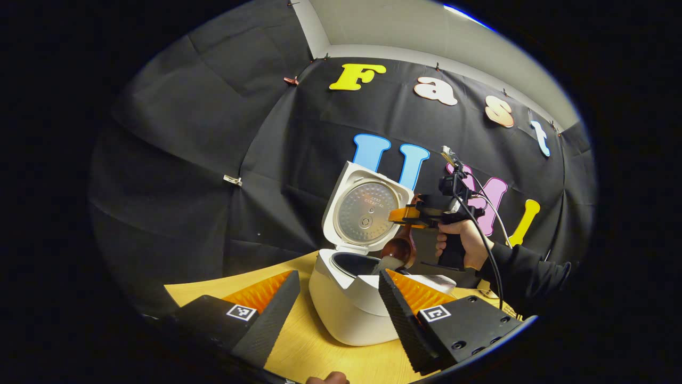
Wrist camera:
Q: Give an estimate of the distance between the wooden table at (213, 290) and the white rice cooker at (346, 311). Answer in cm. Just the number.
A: 24.6
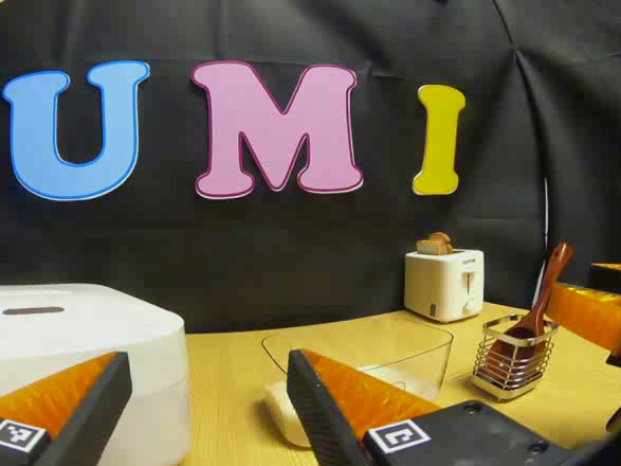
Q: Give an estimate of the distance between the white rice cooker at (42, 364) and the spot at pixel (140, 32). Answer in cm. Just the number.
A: 70.6
